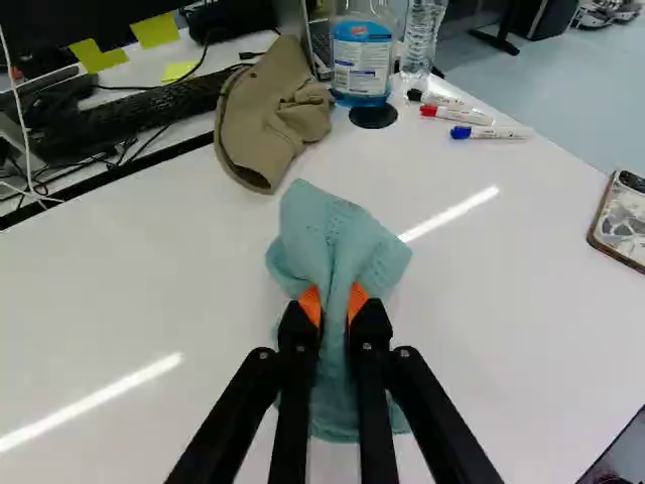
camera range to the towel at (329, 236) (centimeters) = 16
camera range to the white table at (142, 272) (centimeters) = 30
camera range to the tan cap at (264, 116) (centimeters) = 41
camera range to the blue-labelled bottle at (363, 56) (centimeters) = 38
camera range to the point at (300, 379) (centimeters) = 11
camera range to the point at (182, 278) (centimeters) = 29
